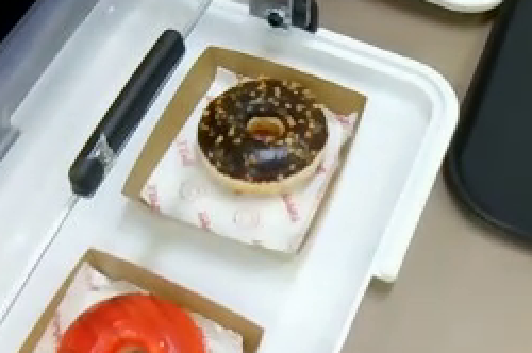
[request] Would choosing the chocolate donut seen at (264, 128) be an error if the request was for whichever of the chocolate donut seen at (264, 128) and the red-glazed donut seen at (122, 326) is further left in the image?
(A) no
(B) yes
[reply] (B) yes
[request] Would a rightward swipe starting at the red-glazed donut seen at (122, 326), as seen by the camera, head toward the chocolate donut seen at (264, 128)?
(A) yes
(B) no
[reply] (A) yes
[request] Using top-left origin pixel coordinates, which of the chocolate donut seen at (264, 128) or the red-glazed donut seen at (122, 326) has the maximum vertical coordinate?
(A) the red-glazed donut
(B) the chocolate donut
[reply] (A) the red-glazed donut
